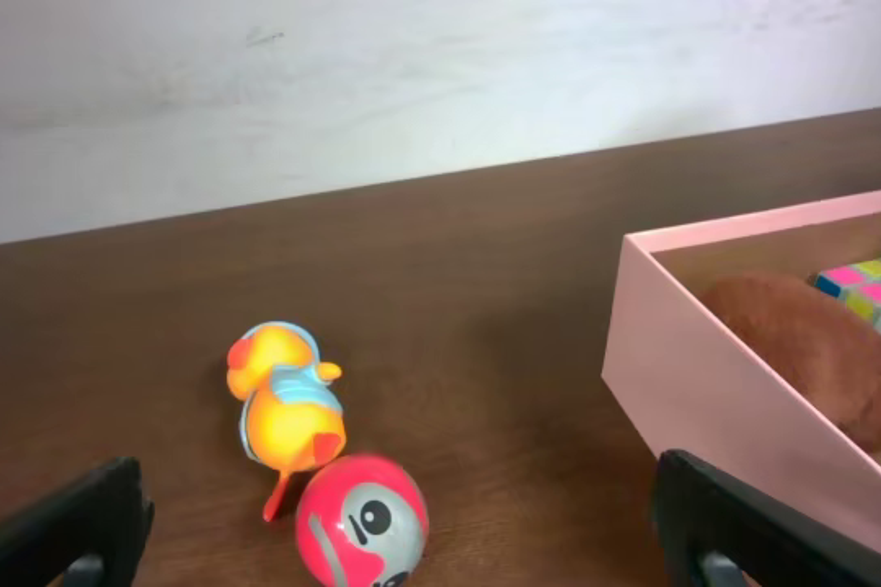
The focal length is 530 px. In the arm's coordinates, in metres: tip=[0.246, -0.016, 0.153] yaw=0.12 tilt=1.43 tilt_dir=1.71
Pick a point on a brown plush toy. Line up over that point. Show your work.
Brown plush toy: pixel (847, 367)
Going straight down, the gripper lands: below the picture
Error right in the picture ≈ 0.181 m
Error up in the picture ≈ 0.108 m
Picture right, in the arm's axes = (cos(yaw), sin(yaw)) = (cos(0.12), sin(0.12)) = (0.993, 0.120)
Picture up, in the arm's axes = (-sin(yaw), cos(yaw)) = (-0.120, 0.993)
Move = error right × picture right + error up × picture up = 0.181 × (0.993, 0.120) + 0.108 × (-0.120, 0.993) = (0.167, 0.129) m
Goal = tip + move = (0.246, -0.016) + (0.167, 0.129) = (0.413, 0.113) m
Distance to move = √(0.167² + 0.129²) = 0.211 m
Lined up to begin with (within 0.02 m)? 0.211 ≥ 0.02, so no
